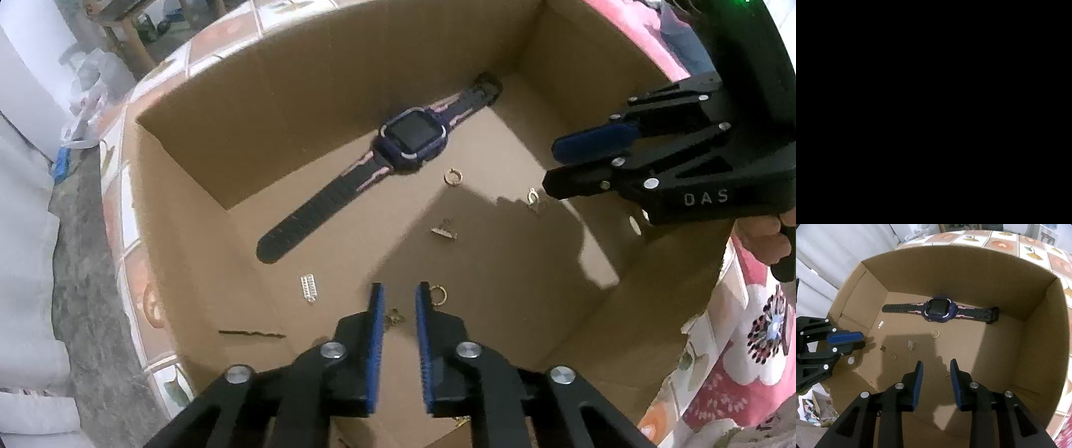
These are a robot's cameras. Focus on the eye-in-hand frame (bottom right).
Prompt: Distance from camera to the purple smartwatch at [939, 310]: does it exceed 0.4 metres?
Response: No.

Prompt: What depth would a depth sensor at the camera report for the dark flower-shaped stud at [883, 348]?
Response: About 0.211 metres.

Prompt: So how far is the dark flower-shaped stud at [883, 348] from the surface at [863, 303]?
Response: About 0.102 metres.

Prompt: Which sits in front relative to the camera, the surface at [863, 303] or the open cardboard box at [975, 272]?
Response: The open cardboard box at [975, 272].

